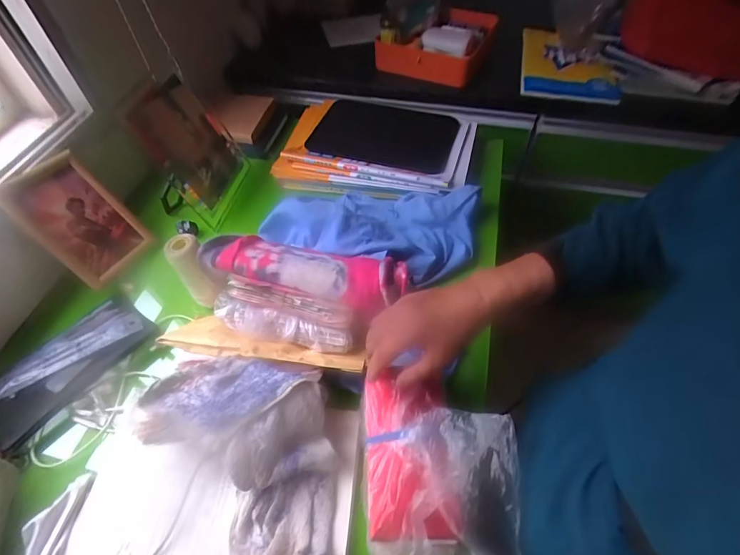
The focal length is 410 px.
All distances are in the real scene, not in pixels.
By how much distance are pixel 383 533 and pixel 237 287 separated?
0.32 meters

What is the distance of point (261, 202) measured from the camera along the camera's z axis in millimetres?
914

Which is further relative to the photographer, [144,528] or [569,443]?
[144,528]

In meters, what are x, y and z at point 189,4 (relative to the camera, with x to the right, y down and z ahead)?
(-0.535, -0.810, 1.207)

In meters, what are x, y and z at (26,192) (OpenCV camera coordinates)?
(-0.496, -0.122, 0.586)

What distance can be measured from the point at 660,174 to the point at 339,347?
3.135 feet

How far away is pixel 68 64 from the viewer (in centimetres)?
67.0

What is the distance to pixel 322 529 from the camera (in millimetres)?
419

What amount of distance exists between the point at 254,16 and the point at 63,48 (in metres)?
0.74

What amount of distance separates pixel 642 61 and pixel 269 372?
1112mm

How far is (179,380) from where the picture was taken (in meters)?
0.45

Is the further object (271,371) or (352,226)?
(352,226)

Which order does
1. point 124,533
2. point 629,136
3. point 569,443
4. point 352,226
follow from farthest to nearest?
point 629,136 → point 352,226 → point 124,533 → point 569,443

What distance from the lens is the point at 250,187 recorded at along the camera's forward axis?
0.89 meters

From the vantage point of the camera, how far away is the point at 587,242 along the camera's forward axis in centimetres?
41.4

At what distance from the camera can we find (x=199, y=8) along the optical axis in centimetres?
124.3

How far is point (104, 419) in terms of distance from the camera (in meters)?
0.52

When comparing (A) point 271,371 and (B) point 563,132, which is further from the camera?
(B) point 563,132

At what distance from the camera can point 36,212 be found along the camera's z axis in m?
0.59

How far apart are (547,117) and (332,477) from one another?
910 mm

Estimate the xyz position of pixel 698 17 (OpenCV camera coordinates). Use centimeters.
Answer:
(74.7, -59.2, 92.7)

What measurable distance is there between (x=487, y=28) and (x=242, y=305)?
43.88 inches

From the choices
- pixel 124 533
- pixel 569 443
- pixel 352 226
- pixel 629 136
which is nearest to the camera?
pixel 569 443
